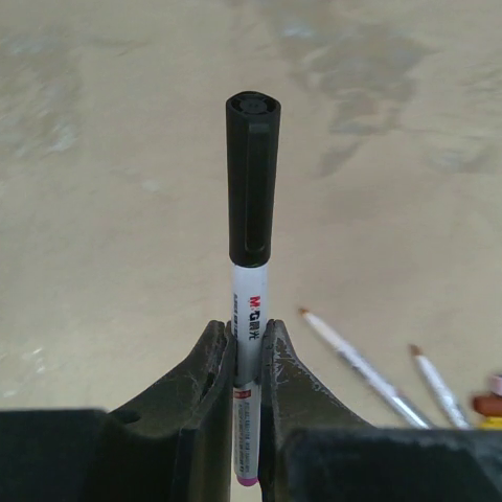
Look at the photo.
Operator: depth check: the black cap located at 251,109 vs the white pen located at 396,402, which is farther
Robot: The white pen.
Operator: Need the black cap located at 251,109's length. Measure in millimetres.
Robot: Around 41 millimetres.
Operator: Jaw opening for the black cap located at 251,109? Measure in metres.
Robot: Around 0.011 metres.
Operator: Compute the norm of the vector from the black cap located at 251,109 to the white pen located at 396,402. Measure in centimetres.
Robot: Around 23.9 centimetres.
